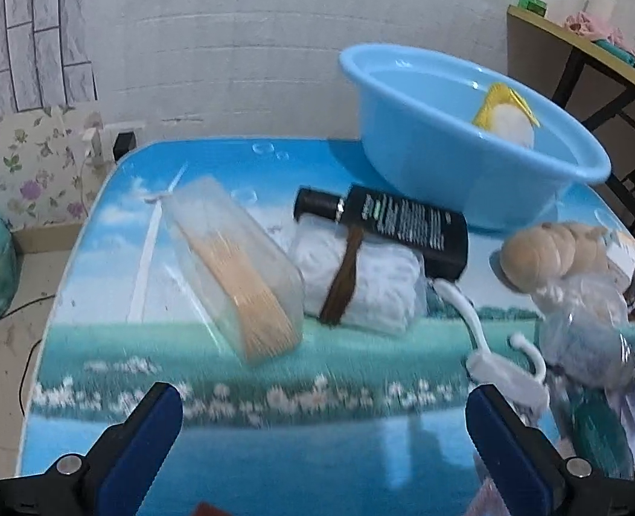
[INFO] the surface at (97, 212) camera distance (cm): 25.1
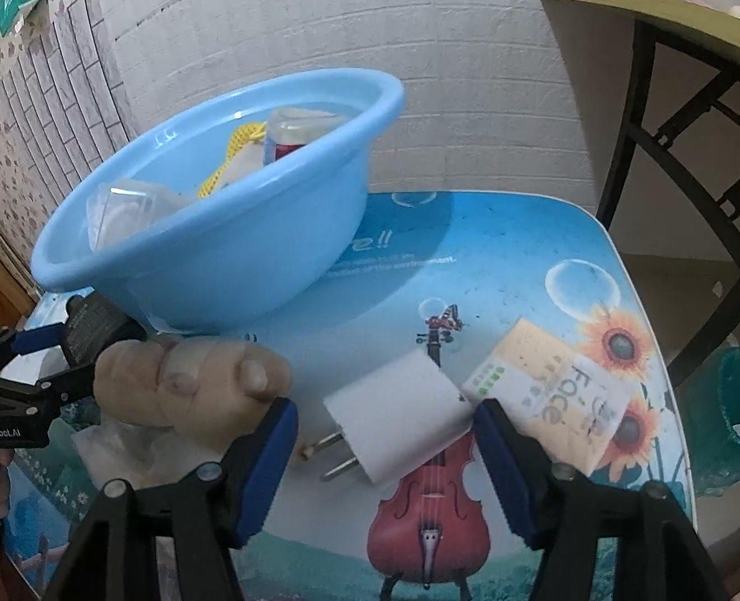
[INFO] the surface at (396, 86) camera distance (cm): 15.8
